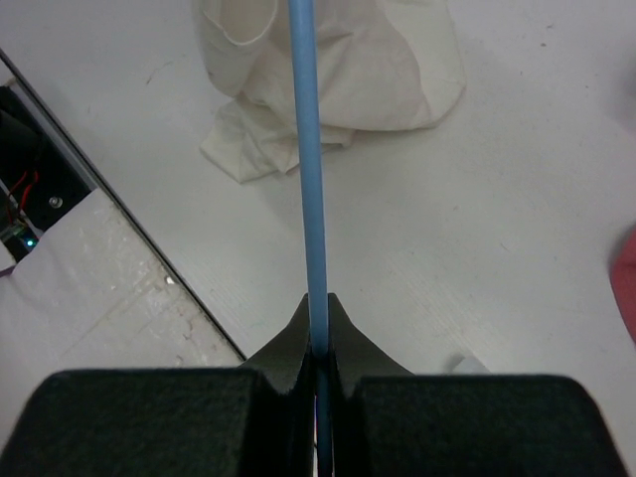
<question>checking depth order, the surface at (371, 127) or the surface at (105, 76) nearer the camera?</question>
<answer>surface at (371, 127)</answer>
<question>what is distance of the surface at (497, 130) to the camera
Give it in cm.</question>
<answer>43.9</answer>
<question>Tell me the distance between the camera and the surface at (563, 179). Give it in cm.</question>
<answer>42.1</answer>
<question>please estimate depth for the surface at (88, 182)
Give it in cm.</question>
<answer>45.4</answer>
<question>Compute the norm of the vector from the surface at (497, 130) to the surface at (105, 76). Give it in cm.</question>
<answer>48.6</answer>
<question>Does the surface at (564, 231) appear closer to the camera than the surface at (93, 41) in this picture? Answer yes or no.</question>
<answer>Yes</answer>
